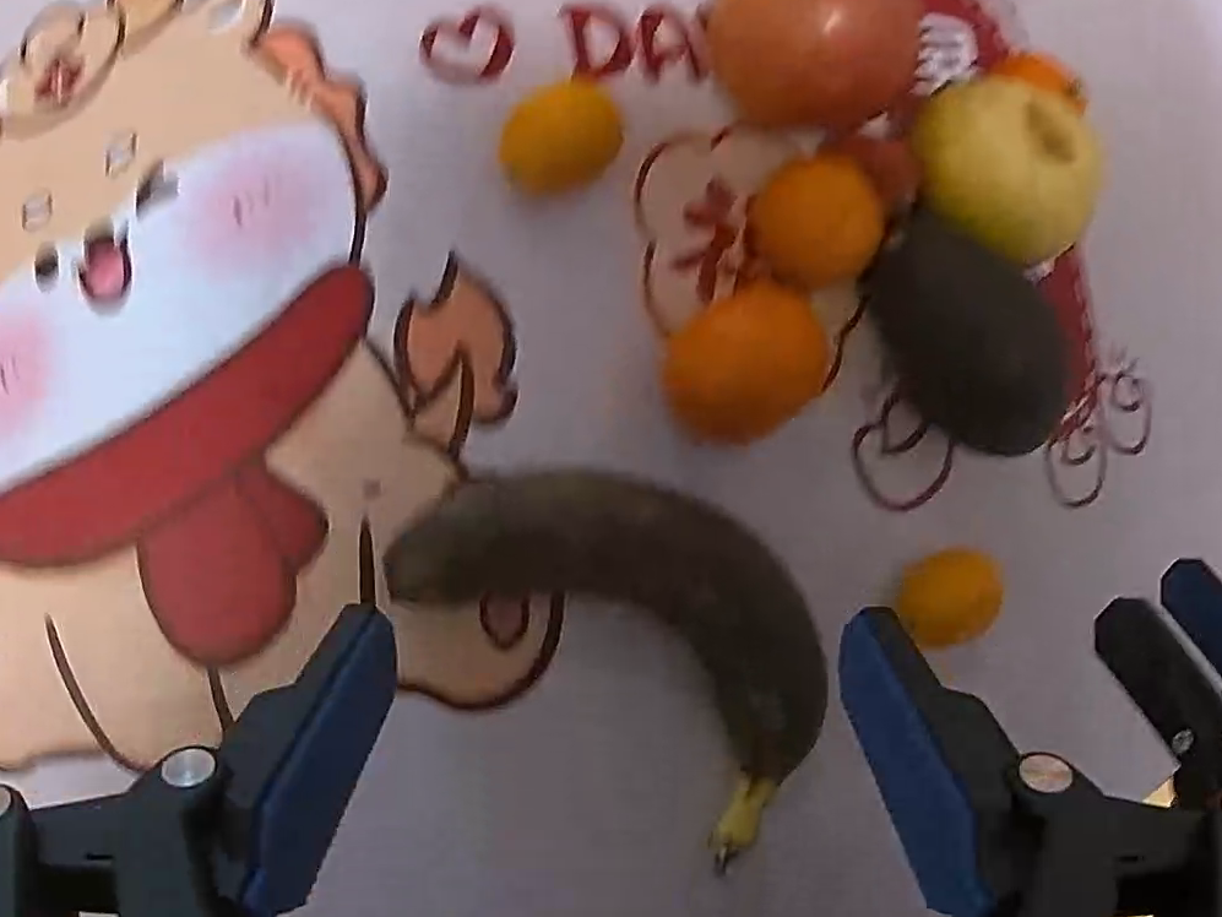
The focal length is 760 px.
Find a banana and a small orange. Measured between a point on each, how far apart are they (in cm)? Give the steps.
Banana: at (554, 532), depth: about 18.1 cm
Small orange: at (745, 365), depth: about 18.6 cm
Offset across the image: about 6.2 cm
Depth offset = 18.6 - 18.1 = 0.5 cm
Distance = sqrt(offset across the image^2 + depth offset^2) = sqrt(6.2^2 + 0.5^2) = 6.2 cm
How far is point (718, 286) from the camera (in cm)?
22.8
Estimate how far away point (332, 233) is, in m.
0.199
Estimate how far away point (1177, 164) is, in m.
0.312
